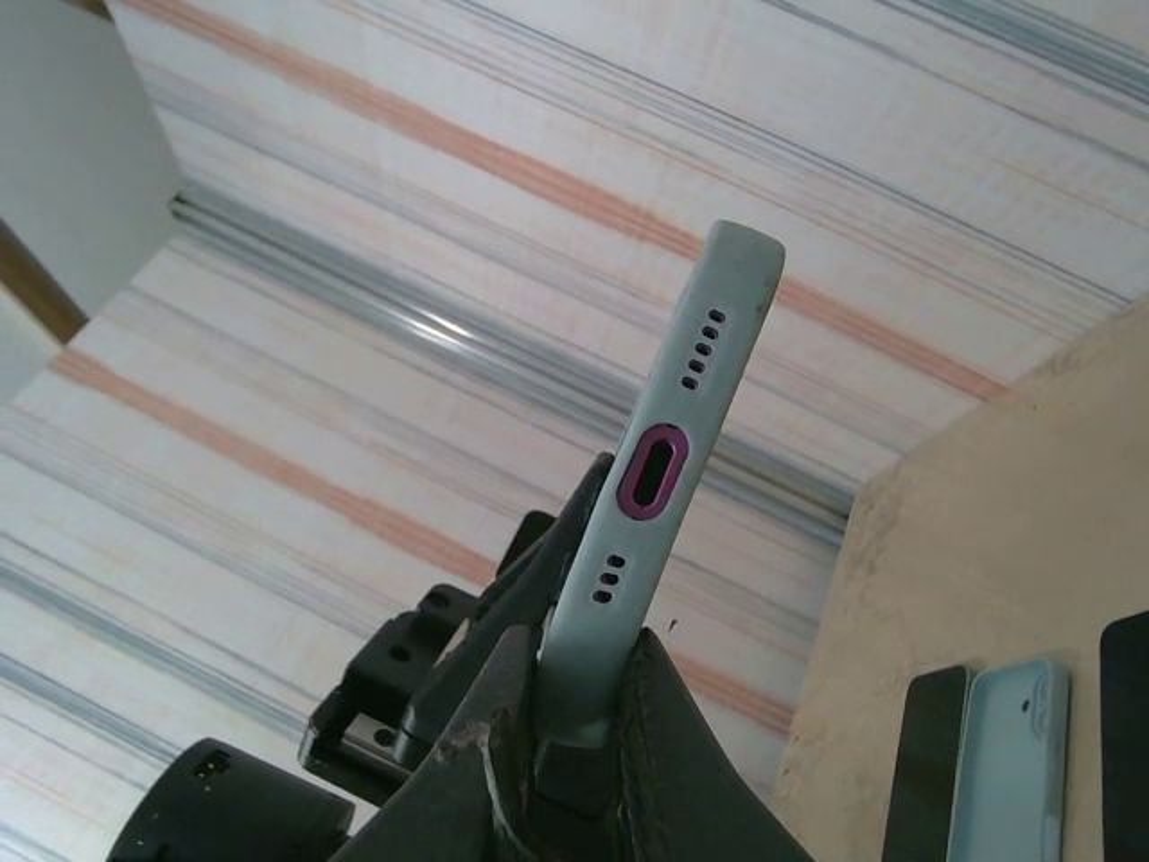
### If you flipped this picture across its vertical axis, on which side of the pink-rimmed port near (652, 474) would the black phone near (930, 717) be: right or left?
left

### Suppose the black phone near (930, 717) and a cup placed at the exact middle of the image trade positions. Which way does the black phone near (930, 717) travel, left or right?
left

